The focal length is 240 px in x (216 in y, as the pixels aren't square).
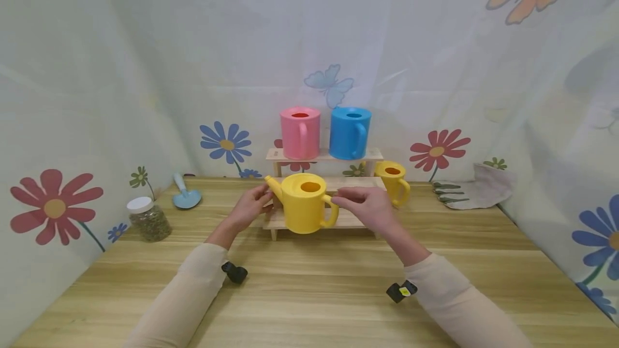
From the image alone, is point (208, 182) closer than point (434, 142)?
No

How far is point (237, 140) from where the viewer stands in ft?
2.330

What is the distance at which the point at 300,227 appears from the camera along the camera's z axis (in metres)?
0.516

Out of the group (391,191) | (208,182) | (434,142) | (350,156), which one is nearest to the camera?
(350,156)

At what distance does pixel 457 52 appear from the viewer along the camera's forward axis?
21.30 inches

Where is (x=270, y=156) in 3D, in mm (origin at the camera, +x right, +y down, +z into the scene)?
(-113, -53, 599)

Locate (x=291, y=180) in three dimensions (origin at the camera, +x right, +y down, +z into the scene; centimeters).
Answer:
(-4.9, 1.2, 49.5)

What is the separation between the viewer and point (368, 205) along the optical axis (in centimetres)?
41.0

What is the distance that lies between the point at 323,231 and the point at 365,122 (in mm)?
313

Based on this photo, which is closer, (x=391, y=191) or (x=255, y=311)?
(x=255, y=311)

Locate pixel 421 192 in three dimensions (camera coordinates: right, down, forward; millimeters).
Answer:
(329, 60, 732)

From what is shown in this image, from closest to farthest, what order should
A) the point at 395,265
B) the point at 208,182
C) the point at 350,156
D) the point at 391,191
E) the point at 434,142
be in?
the point at 395,265, the point at 350,156, the point at 391,191, the point at 434,142, the point at 208,182

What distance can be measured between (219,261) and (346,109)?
1.417 ft

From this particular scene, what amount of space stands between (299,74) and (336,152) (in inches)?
9.28

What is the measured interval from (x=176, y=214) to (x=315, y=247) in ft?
1.348

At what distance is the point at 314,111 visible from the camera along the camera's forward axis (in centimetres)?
54.6

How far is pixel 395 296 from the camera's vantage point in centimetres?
40.4

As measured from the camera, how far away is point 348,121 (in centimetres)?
54.1

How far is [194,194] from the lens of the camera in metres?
0.716

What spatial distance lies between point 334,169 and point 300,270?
0.399 meters

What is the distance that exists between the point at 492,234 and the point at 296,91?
0.633 metres

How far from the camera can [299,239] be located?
575 millimetres
